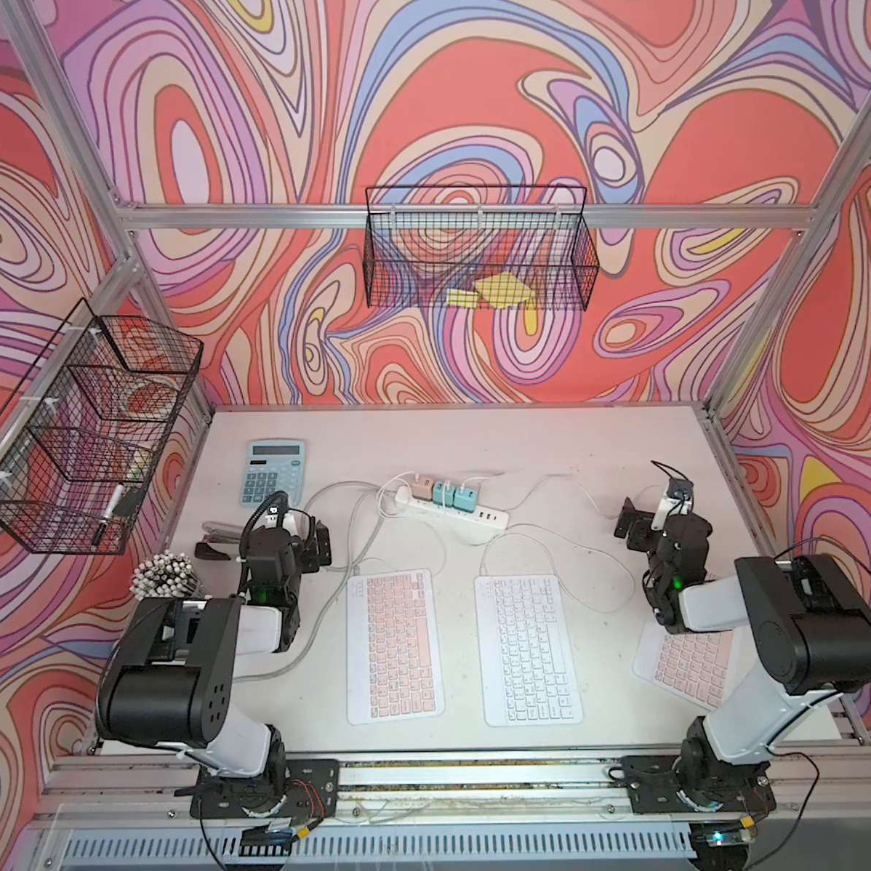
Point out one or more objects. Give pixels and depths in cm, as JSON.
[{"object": "yellow sticky notes", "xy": [504, 289], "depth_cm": 92.6}]
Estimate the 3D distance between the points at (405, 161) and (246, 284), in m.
0.386
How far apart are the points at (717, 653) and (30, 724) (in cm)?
103.2
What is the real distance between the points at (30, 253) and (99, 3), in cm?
34.2
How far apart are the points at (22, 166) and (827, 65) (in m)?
1.142
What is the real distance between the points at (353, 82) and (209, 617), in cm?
77.1
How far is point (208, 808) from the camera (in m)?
0.732
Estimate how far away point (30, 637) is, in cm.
74.1
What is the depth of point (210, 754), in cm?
52.8
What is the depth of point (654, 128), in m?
0.840
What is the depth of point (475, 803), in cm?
74.2
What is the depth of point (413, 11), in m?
0.725
